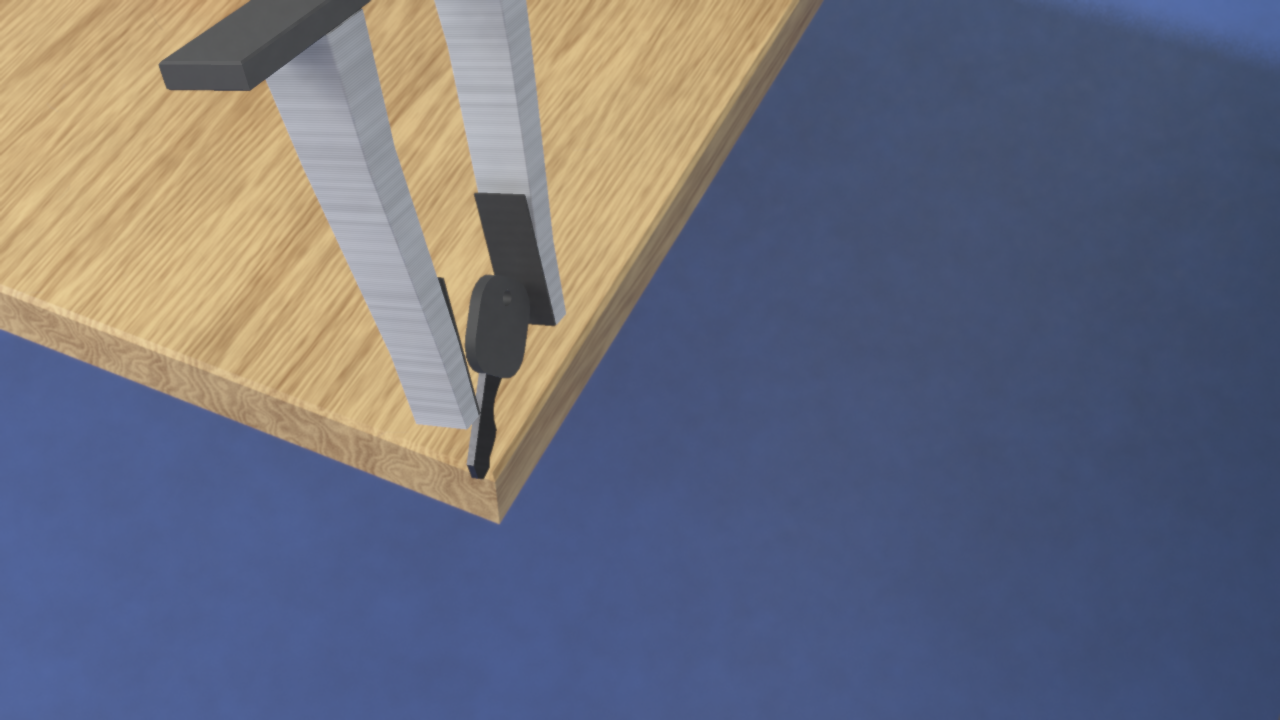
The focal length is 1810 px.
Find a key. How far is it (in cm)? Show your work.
Position in the image: (493, 354)
Opposite edges: (476, 478), (504, 276)
Apparent size = √((504 − 476)² + (478 − 276)²) = 204 px
Physical size ≈ 4.9 cm
Depth = focal length × physical size ÷ apparent size = 1810 × 4.9 ÷ 204 = 43.5 cm
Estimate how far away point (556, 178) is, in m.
0.716
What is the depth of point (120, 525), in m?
1.418
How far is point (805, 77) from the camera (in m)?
1.751
